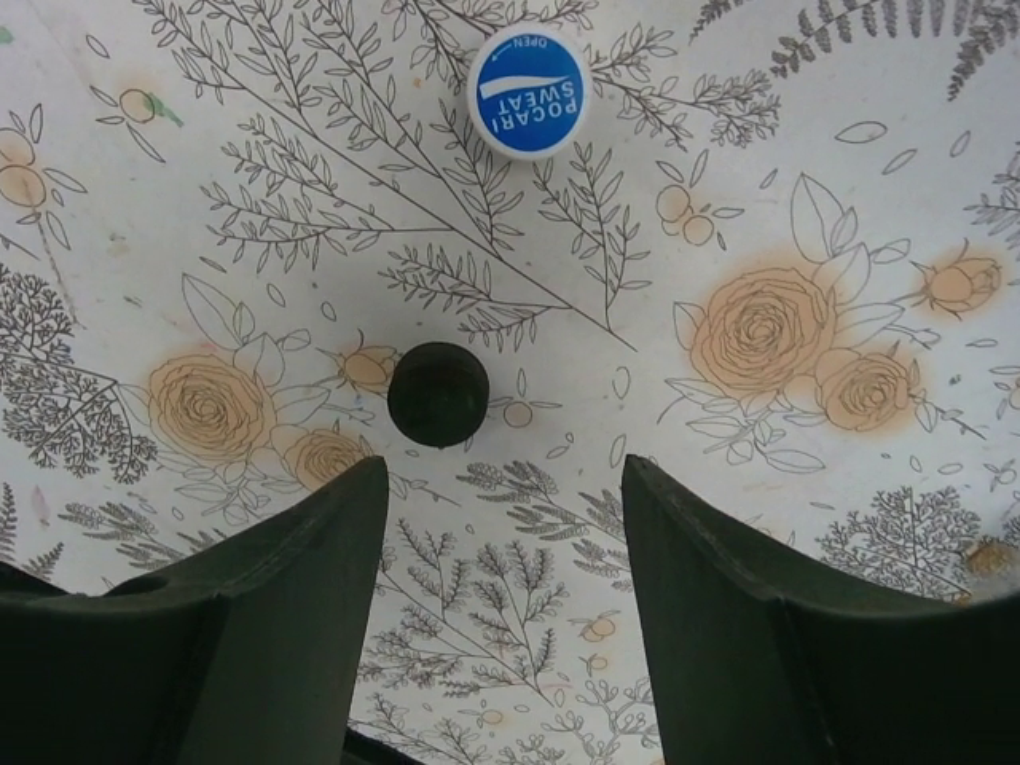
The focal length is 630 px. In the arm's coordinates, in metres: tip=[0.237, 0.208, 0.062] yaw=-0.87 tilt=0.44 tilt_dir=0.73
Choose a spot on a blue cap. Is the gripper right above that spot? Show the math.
Blue cap: pixel (529, 80)
Going straight down, the gripper lands at: (509, 385)
Gap right in the image ≈ 0.005 m
Gap up in the image ≈ 0.083 m
Image right, in the arm's axes = (cos(yaw), sin(yaw)) = (cos(-0.87), sin(-0.87)) = (0.645, -0.764)
Image up, in the arm's axes = (-sin(yaw), cos(yaw)) = (0.764, 0.645)
Move = gap right × image right + gap up × image up = 0.005 × (0.645, -0.764) + 0.083 × (0.764, 0.645) = (0.067, 0.050) m
New position = tip + move = (0.237, 0.208) + (0.067, 0.050) = (0.304, 0.258) m
Length of the move = √(0.067² + 0.050²) = 0.084 m
Lined up (within 0.02 m)? 0.084 ≥ 0.02, so no
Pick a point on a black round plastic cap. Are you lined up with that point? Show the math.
Black round plastic cap: pixel (437, 399)
Going straight down, the gripper lands at: (509, 385)
Gap right in the image ≈ -0.021 m
Gap up in the image ≈ 0.002 m
Image right, in the arm's axes = (cos(yaw), sin(yaw)) = (cos(-0.87), sin(-0.87)) = (0.645, -0.764)
Image up, in the arm's axes = (-sin(yaw), cos(yaw)) = (0.764, 0.645)
Move = gap right × image right + gap up × image up = -0.021 × (0.645, -0.764) + 0.002 × (0.764, 0.645) = (-0.012, 0.017) m
New position = tip + move = (0.237, 0.208) + (-0.012, 0.017) = (0.225, 0.225) m
Length of the move = √((-0.012)² + 0.017²) = 0.021 m
Lined up (within 0.02 m)? 0.021 ≥ 0.02, so no
